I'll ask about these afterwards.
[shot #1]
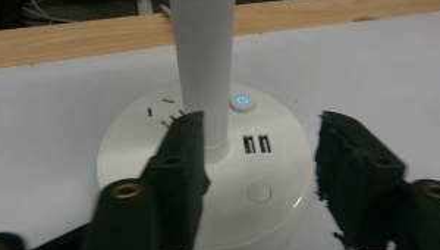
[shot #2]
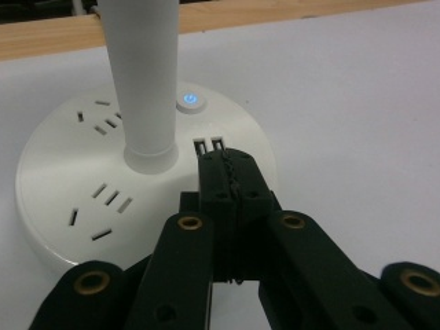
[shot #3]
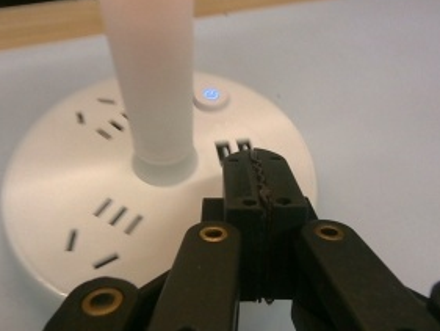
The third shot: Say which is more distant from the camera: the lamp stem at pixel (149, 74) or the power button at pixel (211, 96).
power button
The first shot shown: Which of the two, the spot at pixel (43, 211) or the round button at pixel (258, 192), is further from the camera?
spot at pixel (43, 211)
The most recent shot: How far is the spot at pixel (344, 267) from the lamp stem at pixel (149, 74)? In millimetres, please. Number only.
65
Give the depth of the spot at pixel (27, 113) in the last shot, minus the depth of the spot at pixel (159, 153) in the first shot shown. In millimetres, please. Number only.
99
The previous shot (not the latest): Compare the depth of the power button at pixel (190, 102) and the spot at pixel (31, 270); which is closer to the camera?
spot at pixel (31, 270)
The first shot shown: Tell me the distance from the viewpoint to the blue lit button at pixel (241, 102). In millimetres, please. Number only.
193
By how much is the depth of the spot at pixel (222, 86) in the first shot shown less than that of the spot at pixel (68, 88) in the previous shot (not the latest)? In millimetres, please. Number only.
61
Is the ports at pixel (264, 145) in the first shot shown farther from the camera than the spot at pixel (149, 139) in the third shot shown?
yes
